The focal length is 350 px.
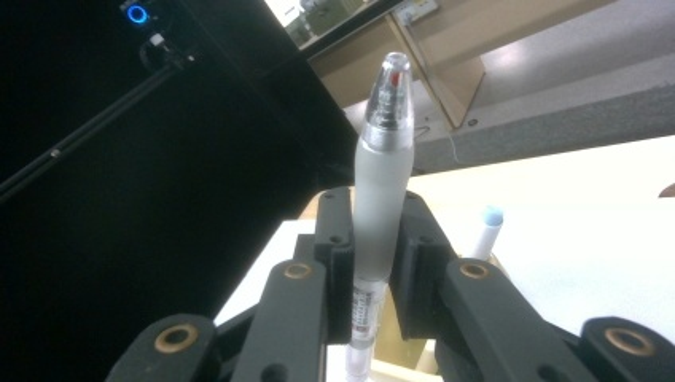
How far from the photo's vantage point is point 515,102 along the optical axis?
5.496 feet

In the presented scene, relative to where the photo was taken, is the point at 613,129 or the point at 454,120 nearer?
the point at 613,129

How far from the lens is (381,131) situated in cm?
7.0

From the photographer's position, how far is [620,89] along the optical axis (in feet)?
4.356

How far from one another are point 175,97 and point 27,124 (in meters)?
0.428

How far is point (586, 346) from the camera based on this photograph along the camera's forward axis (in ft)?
0.181

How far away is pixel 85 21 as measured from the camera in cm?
109.6

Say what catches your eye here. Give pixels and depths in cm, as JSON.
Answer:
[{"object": "white pen", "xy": [484, 231], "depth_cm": 17.8}]

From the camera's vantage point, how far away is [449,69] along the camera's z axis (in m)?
1.760

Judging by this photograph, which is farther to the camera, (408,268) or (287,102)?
(287,102)

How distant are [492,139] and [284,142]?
0.938 metres

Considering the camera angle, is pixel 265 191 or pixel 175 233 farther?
pixel 265 191

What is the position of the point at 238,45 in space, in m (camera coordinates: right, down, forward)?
(-0.379, -0.558, 1.321)

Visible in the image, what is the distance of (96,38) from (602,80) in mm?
1903

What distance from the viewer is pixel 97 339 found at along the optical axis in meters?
1.037

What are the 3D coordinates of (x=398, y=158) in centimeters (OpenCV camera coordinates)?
(1.3, -0.7, 7.3)

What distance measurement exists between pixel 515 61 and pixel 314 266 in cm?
228.2

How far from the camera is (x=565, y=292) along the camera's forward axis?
0.867ft
